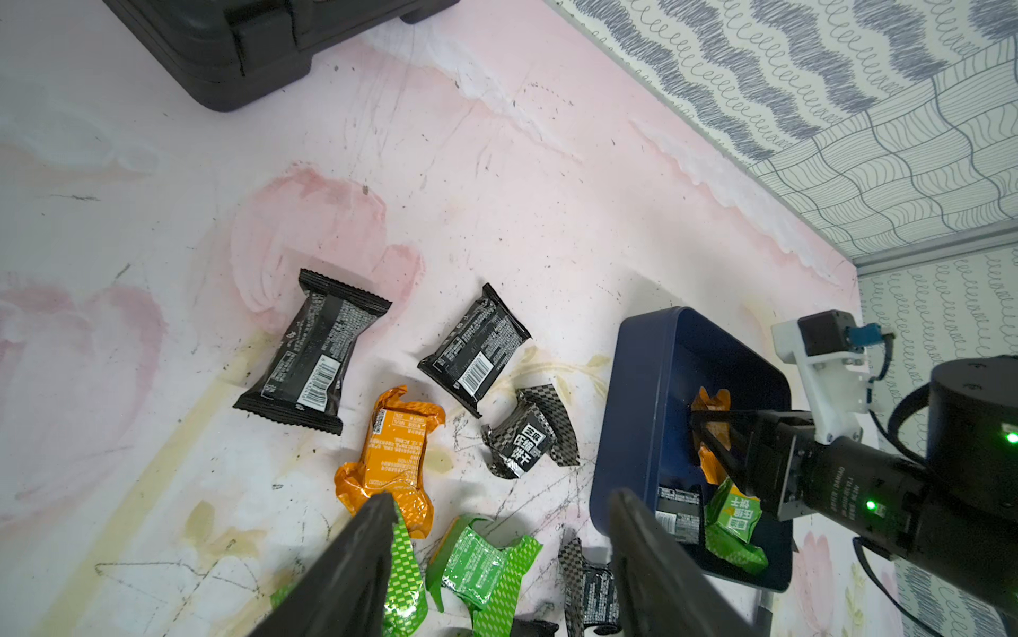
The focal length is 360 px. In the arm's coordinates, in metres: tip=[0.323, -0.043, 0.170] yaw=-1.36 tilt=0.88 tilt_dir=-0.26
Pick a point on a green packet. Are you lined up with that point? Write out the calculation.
Green packet: pixel (732, 517)
Spot straight below the gripper: (392, 463)
Offset right in the picture ≈ 0.317 m
Offset up in the picture ≈ -0.061 m
Picture right, in the arm's axes = (cos(yaw), sin(yaw)) = (cos(-1.36), sin(-1.36)) = (0.209, -0.978)
Picture up, in the arm's axes = (-sin(yaw), cos(yaw)) = (0.978, 0.209)
Move = offset right × picture right + offset up × picture up = 0.317 × (0.209, -0.978) + (-0.061) × (0.978, 0.209) = (0.007, -0.323) m
New position = tip + move = (0.323, -0.043) + (0.007, -0.323) = (0.330, -0.366) m
Distance to move = √(0.007² + (-0.323)²) = 0.323 m
Lined up (within 0.02 m)? 0.323 ≥ 0.02, so no
